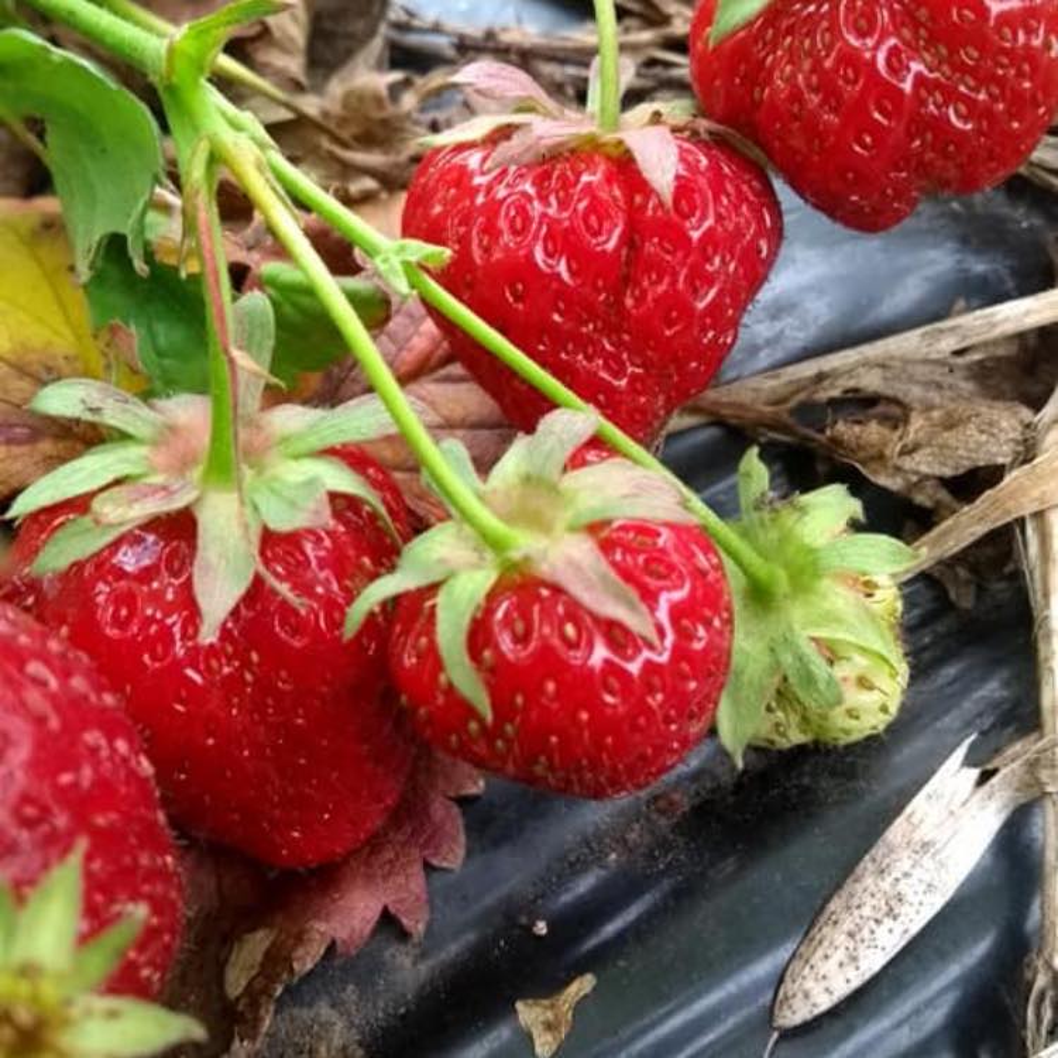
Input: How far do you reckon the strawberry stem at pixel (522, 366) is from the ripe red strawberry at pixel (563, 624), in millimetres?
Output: ~24 millimetres
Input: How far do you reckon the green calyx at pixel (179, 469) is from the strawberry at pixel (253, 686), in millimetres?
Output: ~19 millimetres
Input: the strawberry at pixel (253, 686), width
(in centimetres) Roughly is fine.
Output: ~4 centimetres
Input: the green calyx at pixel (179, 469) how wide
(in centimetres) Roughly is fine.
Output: ~3 centimetres
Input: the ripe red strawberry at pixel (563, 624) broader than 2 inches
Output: Nope
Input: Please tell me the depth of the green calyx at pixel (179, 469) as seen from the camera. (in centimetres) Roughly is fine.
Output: ~23 centimetres
